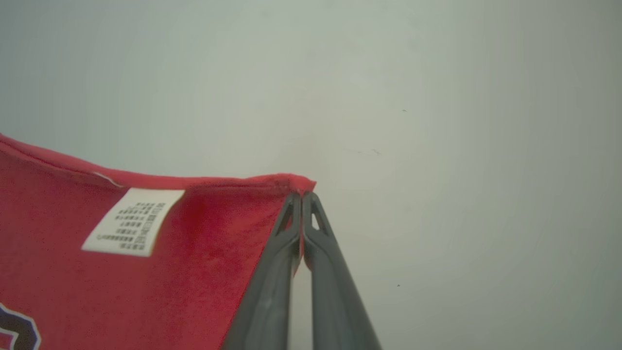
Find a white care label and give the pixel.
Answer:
[130,221]

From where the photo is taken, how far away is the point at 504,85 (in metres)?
0.469

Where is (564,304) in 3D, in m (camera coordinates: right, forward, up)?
(0.570, 0.500, -0.255)

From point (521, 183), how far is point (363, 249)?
376mm

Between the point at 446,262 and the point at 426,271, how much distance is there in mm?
53

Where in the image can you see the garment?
[146,271]

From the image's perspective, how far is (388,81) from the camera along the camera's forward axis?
1.689 feet

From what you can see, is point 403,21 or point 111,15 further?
point 111,15

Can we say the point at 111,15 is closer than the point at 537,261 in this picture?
No

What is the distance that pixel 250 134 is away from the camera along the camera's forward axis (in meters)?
0.543

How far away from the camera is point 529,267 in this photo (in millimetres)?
514

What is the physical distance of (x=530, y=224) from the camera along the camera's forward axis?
0.510 metres

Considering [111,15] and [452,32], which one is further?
[111,15]

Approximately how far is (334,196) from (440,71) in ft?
1.145

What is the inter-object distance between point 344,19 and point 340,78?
137 mm

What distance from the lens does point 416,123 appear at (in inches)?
20.81

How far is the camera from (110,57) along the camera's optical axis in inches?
22.81

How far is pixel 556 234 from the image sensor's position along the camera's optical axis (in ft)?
1.640

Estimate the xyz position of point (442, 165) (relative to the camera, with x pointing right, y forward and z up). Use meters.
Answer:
(0.294, 0.532, 0.061)
